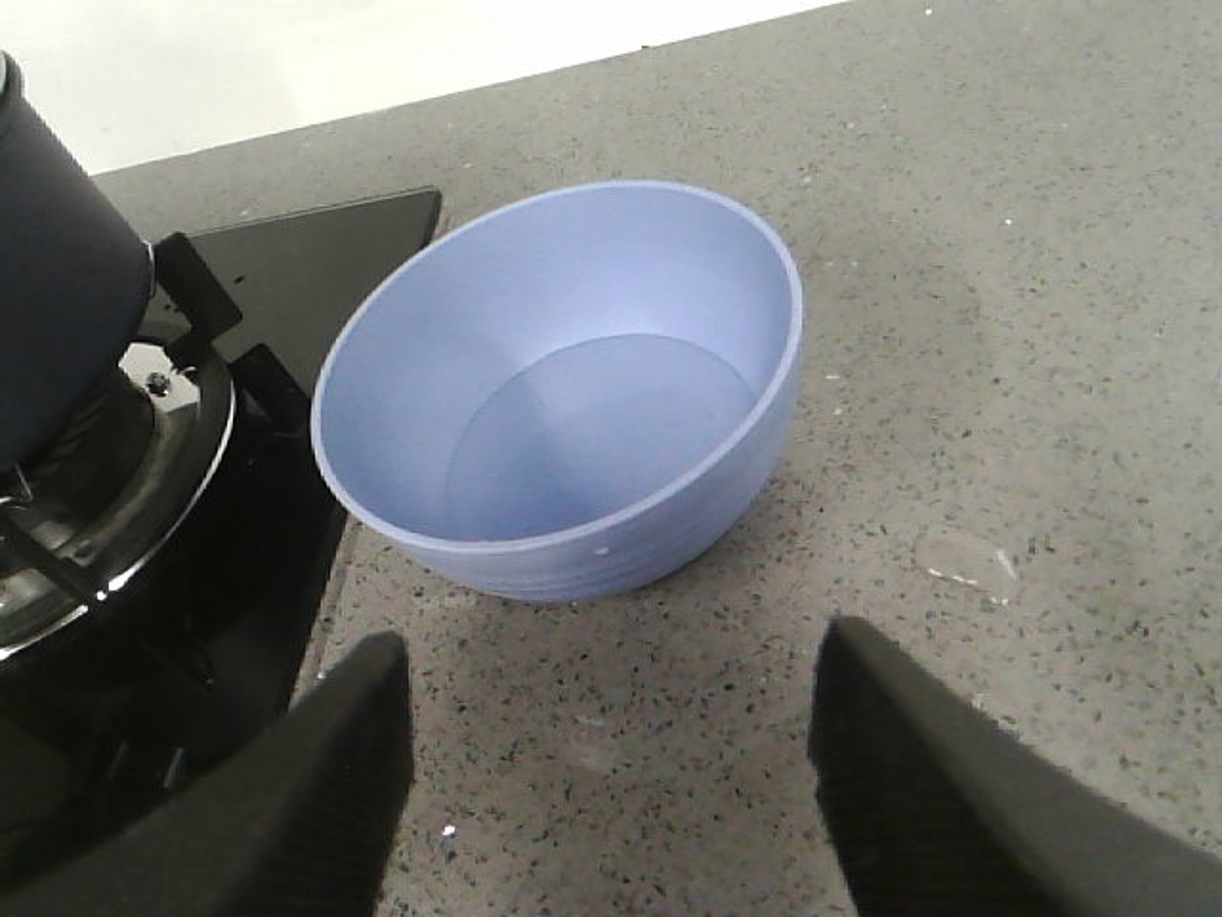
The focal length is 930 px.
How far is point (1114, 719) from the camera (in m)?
0.23
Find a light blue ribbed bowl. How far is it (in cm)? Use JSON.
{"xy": [554, 405], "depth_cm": 34.1}
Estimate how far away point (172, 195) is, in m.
0.56
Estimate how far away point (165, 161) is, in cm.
59.1
